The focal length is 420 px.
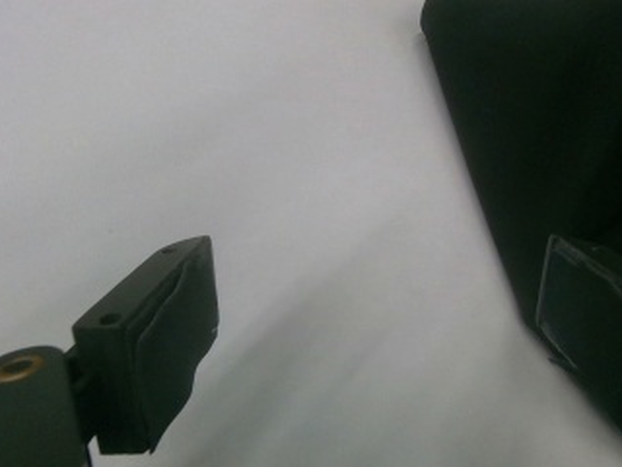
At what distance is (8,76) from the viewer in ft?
0.59

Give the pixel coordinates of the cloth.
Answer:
(607, 146)

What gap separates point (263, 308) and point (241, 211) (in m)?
0.04

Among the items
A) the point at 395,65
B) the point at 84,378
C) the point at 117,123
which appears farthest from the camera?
the point at 395,65

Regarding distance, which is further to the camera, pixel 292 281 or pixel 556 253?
pixel 292 281

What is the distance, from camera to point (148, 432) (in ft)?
0.23

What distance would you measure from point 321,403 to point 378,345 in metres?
0.03

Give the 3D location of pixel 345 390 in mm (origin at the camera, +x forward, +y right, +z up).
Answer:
(133, 11, -49)

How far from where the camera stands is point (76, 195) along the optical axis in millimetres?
156

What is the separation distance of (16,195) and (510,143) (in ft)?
0.62

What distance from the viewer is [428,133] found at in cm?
18.7

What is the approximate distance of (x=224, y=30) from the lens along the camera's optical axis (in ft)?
0.67

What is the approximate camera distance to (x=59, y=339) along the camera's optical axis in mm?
133

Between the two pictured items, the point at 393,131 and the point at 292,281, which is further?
the point at 393,131

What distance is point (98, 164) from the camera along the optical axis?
6.42 inches

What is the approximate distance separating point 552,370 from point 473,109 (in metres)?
0.11

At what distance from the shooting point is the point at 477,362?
0.14 metres

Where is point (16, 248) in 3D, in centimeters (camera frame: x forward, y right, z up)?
(14.5, -9.7, -0.5)
